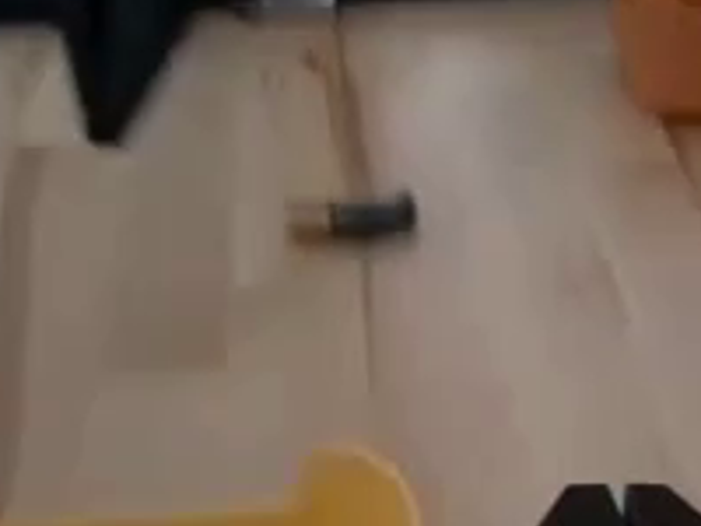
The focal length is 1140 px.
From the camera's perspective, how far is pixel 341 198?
0.47m

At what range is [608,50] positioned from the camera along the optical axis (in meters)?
0.55

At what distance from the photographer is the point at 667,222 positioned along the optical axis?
43.8 cm

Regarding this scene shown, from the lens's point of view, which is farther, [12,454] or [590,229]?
[590,229]

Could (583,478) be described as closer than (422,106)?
Yes

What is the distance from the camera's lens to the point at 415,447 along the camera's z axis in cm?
35.5

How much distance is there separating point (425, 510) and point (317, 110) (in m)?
0.24

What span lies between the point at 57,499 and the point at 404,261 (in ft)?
0.50

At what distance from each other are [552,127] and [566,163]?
2.9 cm

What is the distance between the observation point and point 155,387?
38.8 cm

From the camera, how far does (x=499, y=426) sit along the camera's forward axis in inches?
14.19

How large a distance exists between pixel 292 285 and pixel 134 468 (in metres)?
0.10

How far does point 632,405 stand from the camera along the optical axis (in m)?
0.36

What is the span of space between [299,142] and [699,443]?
0.23 meters

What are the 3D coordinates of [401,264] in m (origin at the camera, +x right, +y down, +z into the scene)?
(0.020, 0.001, 0.430)

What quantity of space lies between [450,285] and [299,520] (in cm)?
14.8

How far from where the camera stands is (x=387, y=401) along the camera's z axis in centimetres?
37.4

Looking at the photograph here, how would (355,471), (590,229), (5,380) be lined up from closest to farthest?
1. (355,471)
2. (5,380)
3. (590,229)

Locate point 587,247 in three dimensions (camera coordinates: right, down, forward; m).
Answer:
(0.091, -0.006, 0.430)

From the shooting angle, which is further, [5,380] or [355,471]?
[5,380]

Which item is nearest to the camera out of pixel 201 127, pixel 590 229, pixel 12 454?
pixel 12 454

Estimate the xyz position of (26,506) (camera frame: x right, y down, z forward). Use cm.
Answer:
(-9.5, 7.3, 35.2)

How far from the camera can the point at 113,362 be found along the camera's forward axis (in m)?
0.40
